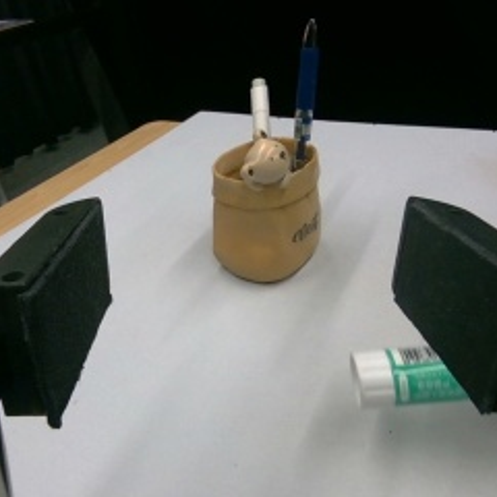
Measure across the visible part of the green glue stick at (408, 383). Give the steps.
True span ≈ 2.2 cm
Edges: (406, 349), (410, 403)
Span in pixels = √((410 - 406)² + (403 - 349)²) = 54 px
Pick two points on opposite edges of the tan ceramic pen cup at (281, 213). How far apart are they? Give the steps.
True span ≈ 7.4 cm
Edges: (214, 213), (319, 213)
Span in pixels = 319 - 214 = 105 px
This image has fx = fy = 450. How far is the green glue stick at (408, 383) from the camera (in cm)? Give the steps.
Distance from the camera = focal length · true span / span in pixels = 450 · 2.2 / 54 = 18.3 cm
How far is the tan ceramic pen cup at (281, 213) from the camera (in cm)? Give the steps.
Distance from the camera = focal length · true span / span in pixels = 450 · 7.4 / 105 = 31.7 cm
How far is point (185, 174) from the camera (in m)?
0.488
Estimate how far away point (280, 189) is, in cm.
28.2
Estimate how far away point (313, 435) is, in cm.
22.0
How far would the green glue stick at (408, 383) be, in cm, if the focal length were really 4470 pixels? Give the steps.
Distance from the camera = focal length · true span / span in pixels = 4470 · 2.2 / 54 = 182.1 cm
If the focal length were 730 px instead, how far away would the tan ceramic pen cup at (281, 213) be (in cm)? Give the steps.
Distance from the camera = focal length · true span / span in pixels = 730 · 7.4 / 105 = 51.4 cm
